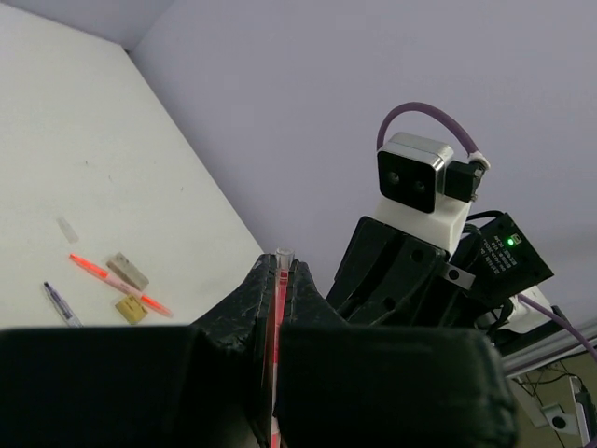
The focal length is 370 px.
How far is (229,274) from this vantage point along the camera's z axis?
25.03 inches

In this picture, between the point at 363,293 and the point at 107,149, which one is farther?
the point at 107,149

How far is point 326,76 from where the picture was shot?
2.365ft

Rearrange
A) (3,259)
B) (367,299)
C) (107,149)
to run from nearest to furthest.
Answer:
(367,299)
(3,259)
(107,149)

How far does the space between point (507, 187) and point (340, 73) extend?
38.1cm

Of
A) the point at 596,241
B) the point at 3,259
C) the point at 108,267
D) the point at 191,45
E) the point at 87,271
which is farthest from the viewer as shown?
the point at 191,45

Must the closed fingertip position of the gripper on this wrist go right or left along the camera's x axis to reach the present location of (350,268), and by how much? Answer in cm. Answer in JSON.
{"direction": "right", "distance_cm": 3.8}

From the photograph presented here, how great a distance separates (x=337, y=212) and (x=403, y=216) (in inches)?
20.78

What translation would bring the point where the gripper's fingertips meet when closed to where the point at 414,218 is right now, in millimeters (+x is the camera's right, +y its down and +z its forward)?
(81, -22, 87)

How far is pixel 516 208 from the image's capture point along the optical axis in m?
0.662

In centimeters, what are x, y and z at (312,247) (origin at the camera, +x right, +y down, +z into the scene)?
(2.9, 4.4, 79.6)

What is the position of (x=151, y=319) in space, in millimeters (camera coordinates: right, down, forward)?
(-181, 114, 450)

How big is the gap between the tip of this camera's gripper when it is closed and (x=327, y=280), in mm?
662

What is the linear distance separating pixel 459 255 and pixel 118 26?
799 mm

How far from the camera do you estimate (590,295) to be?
2.159ft

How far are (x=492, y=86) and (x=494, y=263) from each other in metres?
0.509

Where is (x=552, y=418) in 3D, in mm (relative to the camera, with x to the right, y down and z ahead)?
(542, 408, 773)

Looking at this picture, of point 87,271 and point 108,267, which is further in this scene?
point 108,267

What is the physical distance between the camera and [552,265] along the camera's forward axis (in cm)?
66.3

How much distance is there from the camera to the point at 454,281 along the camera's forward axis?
219mm

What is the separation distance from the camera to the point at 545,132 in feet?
2.060

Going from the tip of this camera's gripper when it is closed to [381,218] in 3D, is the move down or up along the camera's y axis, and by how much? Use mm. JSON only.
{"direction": "up", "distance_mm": 22}

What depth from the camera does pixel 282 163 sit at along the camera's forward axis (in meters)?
0.778

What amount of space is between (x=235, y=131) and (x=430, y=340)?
2.631 ft

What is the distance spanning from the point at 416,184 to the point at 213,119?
0.665 meters

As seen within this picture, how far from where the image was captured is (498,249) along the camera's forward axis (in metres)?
0.261

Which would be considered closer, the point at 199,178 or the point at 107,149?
the point at 107,149
